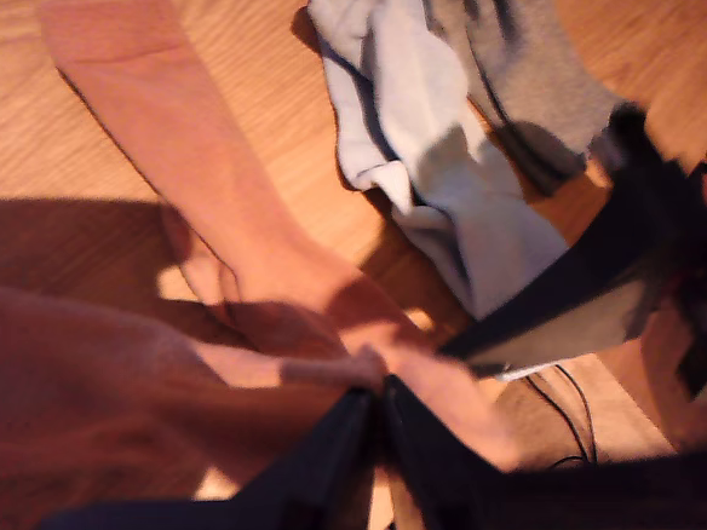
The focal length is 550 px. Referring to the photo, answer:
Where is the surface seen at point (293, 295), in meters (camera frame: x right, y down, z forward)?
(-0.028, 0.015, 0.257)

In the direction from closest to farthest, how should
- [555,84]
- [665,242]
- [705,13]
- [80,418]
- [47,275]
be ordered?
[665,242] < [80,418] < [47,275] < [555,84] < [705,13]

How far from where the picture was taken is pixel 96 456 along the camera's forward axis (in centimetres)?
21.7

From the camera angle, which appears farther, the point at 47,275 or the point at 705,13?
the point at 705,13

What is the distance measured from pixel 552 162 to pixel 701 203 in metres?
0.237

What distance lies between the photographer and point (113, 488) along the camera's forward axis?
0.726ft

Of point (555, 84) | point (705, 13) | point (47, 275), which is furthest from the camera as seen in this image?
point (705, 13)

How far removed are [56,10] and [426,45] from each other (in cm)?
18.3

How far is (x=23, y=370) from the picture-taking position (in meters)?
0.205

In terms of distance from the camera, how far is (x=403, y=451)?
0.311 feet

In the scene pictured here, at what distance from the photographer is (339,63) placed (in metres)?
0.312

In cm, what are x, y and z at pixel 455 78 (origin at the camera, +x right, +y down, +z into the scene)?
(5.6, -10.2, 30.0)

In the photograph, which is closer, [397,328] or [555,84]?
[397,328]

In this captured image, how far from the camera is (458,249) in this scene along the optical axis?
0.286 m

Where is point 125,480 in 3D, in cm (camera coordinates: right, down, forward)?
(-9.3, 8.8, 22.3)

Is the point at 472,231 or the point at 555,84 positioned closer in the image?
the point at 472,231

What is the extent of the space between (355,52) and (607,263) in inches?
8.33

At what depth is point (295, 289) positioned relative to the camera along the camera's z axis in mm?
259

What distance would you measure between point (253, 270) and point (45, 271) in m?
0.087

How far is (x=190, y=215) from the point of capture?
0.258m

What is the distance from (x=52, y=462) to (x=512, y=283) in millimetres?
221

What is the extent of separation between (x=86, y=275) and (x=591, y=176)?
1.016 feet

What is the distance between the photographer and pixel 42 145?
0.248 meters
